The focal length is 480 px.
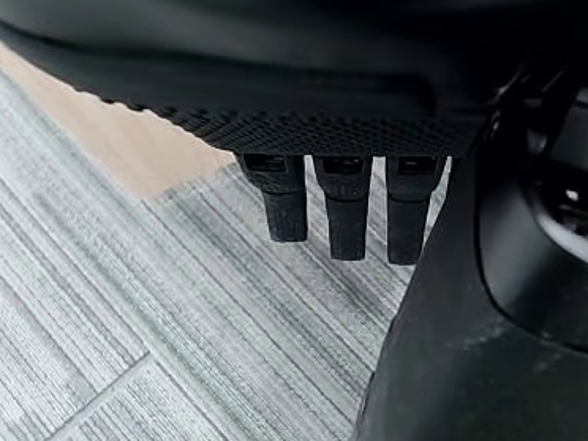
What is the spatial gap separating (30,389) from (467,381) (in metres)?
0.663

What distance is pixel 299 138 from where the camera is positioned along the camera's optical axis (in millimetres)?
82

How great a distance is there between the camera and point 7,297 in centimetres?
65.5

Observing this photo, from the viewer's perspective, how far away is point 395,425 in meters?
0.076

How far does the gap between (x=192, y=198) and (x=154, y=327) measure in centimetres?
16.8

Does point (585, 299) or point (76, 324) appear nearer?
point (585, 299)

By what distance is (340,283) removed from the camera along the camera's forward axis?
0.592 m

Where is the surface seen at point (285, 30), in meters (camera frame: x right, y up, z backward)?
(-0.001, 0.020, -0.053)

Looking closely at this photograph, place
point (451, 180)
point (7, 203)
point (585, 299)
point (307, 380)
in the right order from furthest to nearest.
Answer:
point (7, 203), point (307, 380), point (451, 180), point (585, 299)

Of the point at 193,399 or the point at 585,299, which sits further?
the point at 193,399

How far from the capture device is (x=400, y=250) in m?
0.178

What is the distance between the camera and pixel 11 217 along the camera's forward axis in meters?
0.688

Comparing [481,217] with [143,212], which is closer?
[481,217]

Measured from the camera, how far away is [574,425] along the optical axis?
0.058m

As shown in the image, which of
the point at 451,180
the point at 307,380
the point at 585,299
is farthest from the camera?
the point at 307,380

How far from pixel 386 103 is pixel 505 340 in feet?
0.109

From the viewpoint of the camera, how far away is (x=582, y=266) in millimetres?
47

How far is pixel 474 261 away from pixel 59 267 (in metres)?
0.676

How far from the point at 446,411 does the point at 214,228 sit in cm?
58.8

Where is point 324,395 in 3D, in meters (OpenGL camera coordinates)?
(0.036, -0.205, -0.556)

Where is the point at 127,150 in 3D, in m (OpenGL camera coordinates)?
(-0.172, 0.073, -0.559)

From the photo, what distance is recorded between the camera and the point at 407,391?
7.2 centimetres

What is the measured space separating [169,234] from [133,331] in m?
0.123
